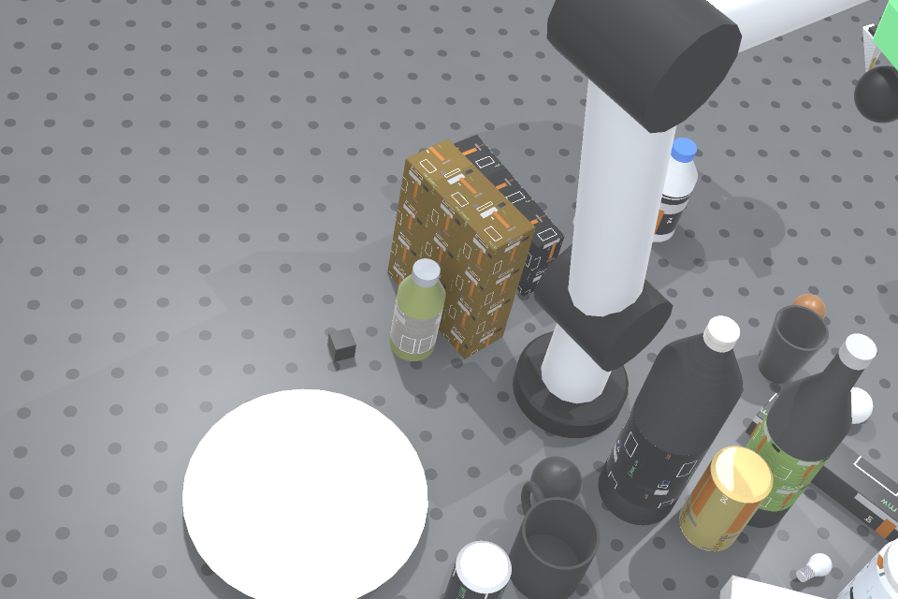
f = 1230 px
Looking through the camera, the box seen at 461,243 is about 1.33 meters away.
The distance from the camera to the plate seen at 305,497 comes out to 1.31 meters.
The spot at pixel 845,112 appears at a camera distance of 1.81 meters.
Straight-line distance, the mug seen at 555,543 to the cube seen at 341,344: 0.33 meters.
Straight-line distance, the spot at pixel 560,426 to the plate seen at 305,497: 0.30 meters.
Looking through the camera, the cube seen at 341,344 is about 1.41 meters away.
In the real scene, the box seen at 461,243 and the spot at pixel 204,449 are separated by 0.35 meters, point to point.
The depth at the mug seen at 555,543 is 1.32 meters.
